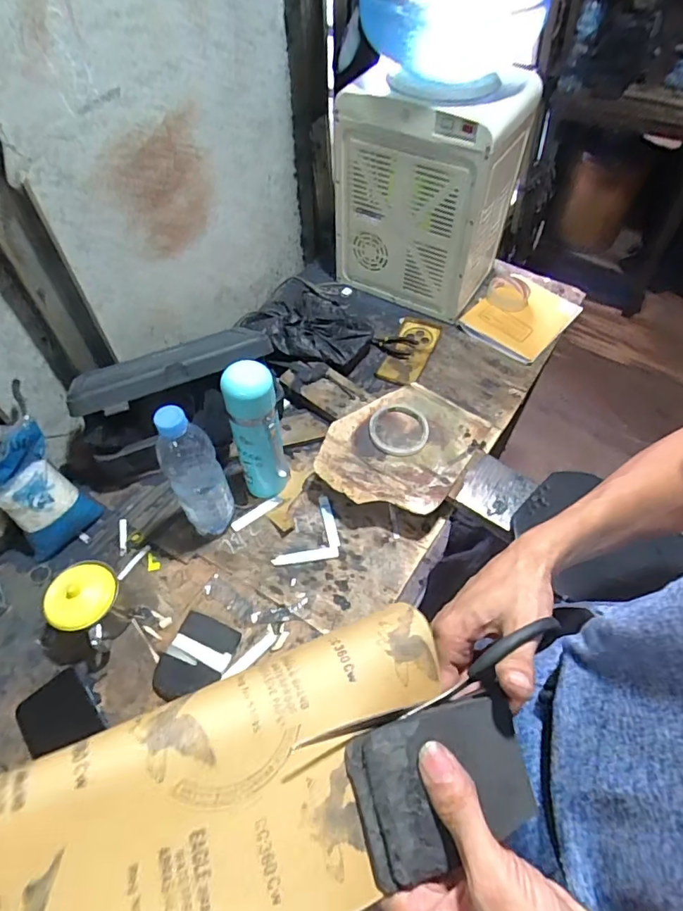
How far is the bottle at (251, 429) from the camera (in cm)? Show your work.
Edges: (241, 360), (275, 497)
Physical size: about 19.4 cm
Size in the image = sqrt((275 - 241)^2 + (497 - 360)^2) = 141 px
Focal length: about 490 px
Distance = focal length * physical size / size in the image = 490 * 19.4 / 141 = 67.4 cm
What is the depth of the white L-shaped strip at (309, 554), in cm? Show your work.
Edges: (326, 497), (274, 566)
Physical size: about 12.5 cm
Size in the image = sqrt((326 - 274)^2 + (566 - 497)^2) = 86 px
Distance = focal length * physical size / size in the image = 490 * 12.5 / 86 = 71.2 cm
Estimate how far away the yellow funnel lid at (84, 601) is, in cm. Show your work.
Edges: (43, 596), (116, 596)
Physical size: about 8.8 cm
Size in the image = 116 - 43 = 73 px
Distance = focal length * physical size / size in the image = 490 * 8.8 / 73 = 59.1 cm
